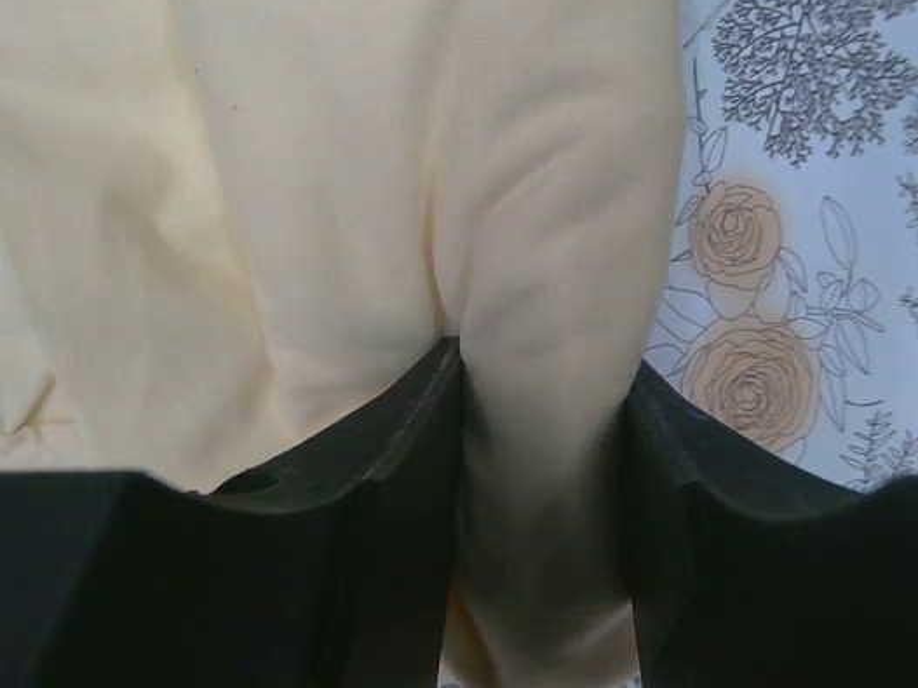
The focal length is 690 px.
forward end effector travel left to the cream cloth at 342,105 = 3.0 cm
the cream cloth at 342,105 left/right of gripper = Left
